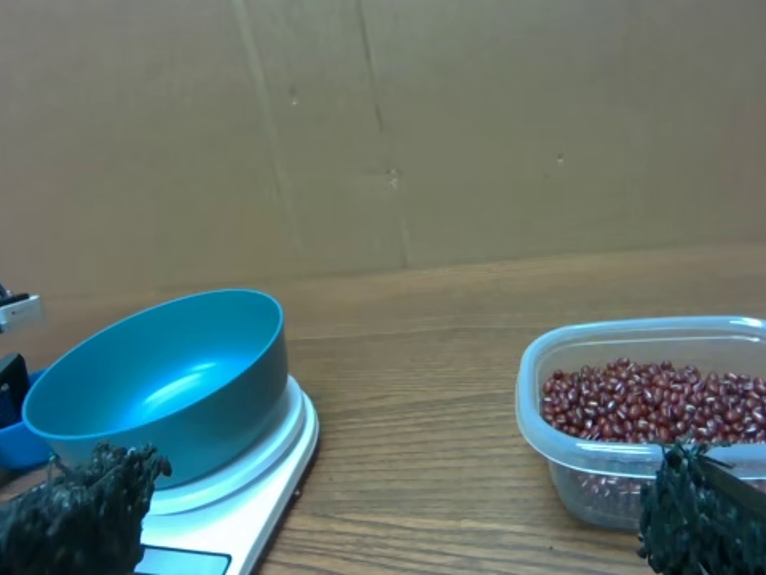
In the tool frame, what is the left/right and up/down move toward the white scale at (213, 518)? No need to be exact.
12 cm to the left / 18 cm down
is the teal bowl at (171, 382) on the gripper's right side
no
gripper pushed 9 cm where it points... still short of the white scale at (213, 518)?
yes
How far forward must the end effector still travel before its fingertips come level with the teal bowl at (171, 382)? No need to be exact.
about 27 cm
